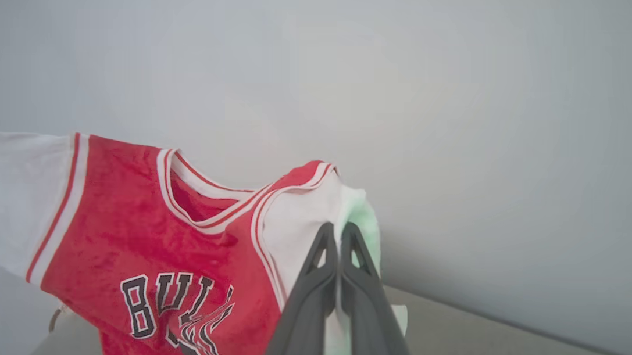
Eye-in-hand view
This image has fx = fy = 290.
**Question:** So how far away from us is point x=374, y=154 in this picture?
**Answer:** 421 millimetres

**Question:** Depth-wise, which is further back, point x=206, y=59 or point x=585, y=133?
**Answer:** point x=206, y=59

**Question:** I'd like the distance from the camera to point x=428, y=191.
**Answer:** 421 millimetres

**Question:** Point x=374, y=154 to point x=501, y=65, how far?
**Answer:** 191 millimetres

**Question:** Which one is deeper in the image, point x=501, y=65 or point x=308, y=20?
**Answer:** point x=308, y=20

